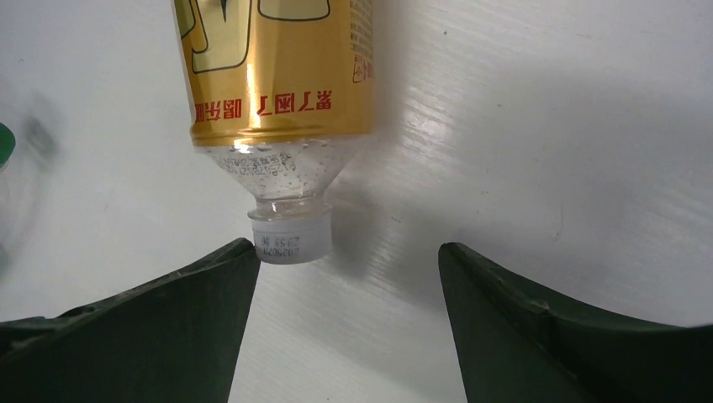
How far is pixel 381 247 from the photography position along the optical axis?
16.6 centimetres

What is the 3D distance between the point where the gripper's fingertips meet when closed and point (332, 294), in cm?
4.1

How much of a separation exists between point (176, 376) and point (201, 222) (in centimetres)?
12.5

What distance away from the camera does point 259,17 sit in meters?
0.101

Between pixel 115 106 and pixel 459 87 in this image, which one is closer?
pixel 459 87

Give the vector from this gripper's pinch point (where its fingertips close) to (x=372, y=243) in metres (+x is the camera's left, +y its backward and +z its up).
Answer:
(-0.011, -0.018, -0.002)

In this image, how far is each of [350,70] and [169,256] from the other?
0.158 meters

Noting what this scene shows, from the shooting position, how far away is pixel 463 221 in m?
0.153

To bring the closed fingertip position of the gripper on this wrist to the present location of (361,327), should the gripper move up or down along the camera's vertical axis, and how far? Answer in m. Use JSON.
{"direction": "down", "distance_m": 0.044}

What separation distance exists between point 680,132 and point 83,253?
310 millimetres

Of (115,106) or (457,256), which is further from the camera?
(115,106)

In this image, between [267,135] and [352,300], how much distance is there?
100 mm

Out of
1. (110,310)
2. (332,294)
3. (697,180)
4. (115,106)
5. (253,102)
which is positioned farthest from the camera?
(115,106)

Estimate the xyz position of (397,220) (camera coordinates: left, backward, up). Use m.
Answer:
(-0.019, -0.162, -0.009)

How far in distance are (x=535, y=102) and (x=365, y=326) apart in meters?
0.123

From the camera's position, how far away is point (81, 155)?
216 millimetres

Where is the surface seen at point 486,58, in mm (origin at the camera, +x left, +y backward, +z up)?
(-51, -140, 55)

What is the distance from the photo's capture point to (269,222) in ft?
0.408

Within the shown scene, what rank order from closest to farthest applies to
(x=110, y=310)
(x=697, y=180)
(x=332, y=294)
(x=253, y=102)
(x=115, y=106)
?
(x=110, y=310)
(x=253, y=102)
(x=697, y=180)
(x=332, y=294)
(x=115, y=106)

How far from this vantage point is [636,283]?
137 mm

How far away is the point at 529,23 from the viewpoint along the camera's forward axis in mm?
133

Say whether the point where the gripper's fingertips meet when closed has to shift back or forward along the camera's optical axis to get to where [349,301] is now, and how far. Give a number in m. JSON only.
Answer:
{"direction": "forward", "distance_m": 0.027}

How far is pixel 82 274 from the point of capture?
233mm

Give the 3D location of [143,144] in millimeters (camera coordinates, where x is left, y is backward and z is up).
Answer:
(117, -200, 31)

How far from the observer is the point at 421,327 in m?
0.167

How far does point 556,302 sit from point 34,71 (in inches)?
11.49

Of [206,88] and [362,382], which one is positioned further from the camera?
[362,382]
